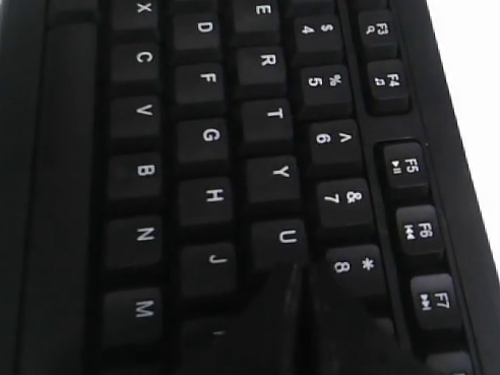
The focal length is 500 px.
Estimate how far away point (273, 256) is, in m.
0.13
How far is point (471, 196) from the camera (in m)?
0.14
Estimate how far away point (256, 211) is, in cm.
13.7
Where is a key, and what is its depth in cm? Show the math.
Location: (208, 264)
Endpoints: (180, 273), (237, 268)
Span in pixels = √((237 − 180)² + (273 − 268)²) = 57 px
Actual span ≈ 1.5 cm
Distance from the camera = focal length × actual span / span in pixels = 500 × 1.5 / 57 = 13.2 cm
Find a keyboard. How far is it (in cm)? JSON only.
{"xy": [201, 124], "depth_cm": 14.6}
